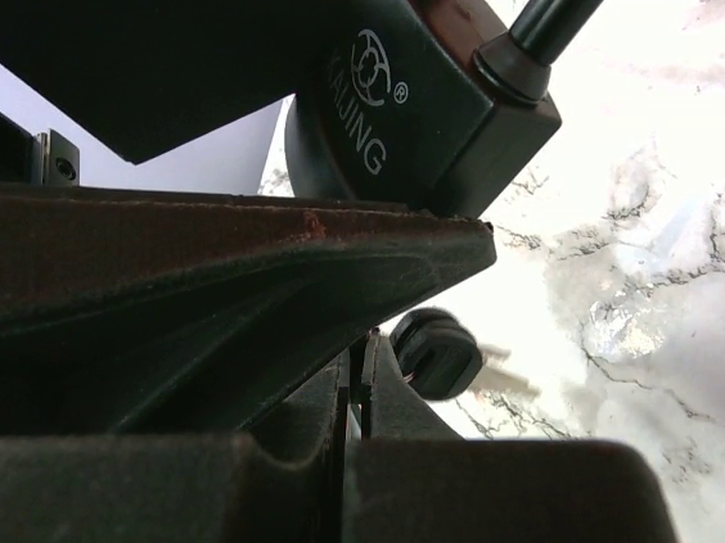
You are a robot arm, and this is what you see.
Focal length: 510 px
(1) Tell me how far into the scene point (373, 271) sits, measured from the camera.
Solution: 78 millimeters
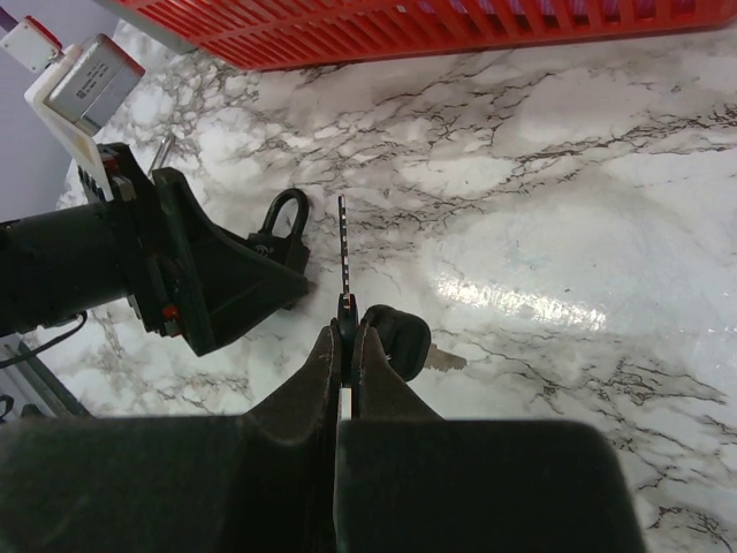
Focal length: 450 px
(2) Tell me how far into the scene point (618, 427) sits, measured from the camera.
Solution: 195 millimeters
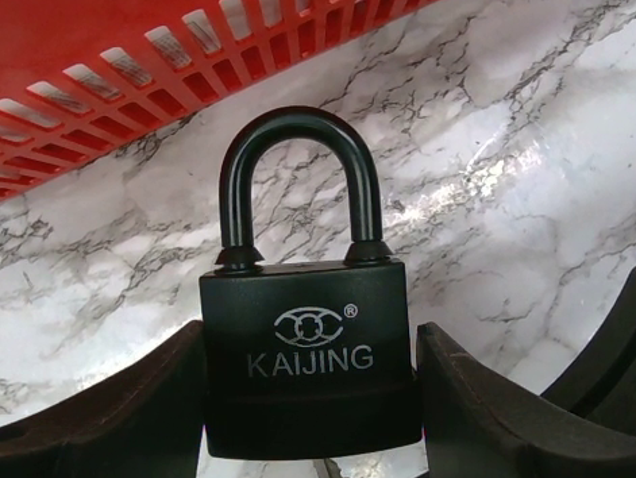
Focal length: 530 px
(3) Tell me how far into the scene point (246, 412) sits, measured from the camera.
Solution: 128 millimeters
